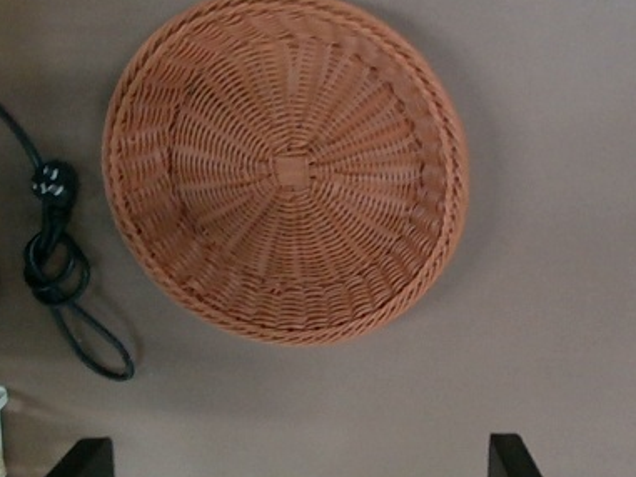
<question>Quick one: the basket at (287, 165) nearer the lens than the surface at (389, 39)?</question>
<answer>No.</answer>
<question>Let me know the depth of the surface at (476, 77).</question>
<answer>About 0.512m.</answer>
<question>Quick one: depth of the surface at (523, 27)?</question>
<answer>About 0.491m.</answer>
